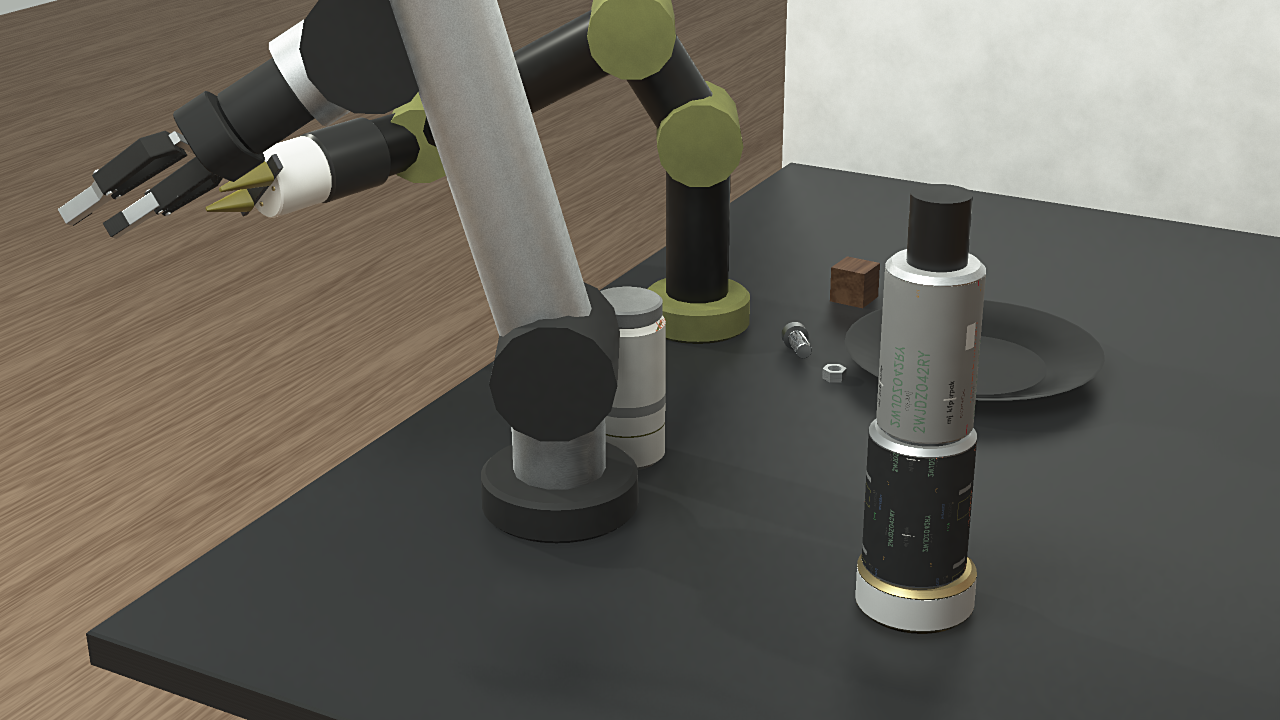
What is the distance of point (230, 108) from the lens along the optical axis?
50.41 inches

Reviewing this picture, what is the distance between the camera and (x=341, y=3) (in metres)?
1.237

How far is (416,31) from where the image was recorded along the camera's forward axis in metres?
1.224

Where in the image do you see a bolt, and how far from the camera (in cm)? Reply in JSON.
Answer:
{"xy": [797, 339], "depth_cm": 167.2}

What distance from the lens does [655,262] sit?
6.285 ft

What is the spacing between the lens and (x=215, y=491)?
9.701 ft

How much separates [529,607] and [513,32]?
486.6cm

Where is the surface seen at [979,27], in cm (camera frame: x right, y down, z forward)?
(39.8, -39.0, 206.2)

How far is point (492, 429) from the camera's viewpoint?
1.540 meters

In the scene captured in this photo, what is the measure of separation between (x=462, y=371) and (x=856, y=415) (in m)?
1.916

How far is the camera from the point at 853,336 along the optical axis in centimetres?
167.6

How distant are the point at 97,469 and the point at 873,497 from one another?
212.1 cm

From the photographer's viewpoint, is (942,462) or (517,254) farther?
(517,254)

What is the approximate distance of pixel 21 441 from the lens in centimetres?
313.1

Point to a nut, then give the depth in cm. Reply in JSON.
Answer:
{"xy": [834, 373], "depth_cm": 162.4}

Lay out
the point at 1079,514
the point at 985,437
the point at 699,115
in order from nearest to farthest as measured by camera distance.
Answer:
the point at 1079,514 → the point at 985,437 → the point at 699,115

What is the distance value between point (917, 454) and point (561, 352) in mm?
280

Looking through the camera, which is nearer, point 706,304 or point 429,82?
point 429,82

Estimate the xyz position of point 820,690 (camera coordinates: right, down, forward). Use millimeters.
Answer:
(121, 221, 1177)
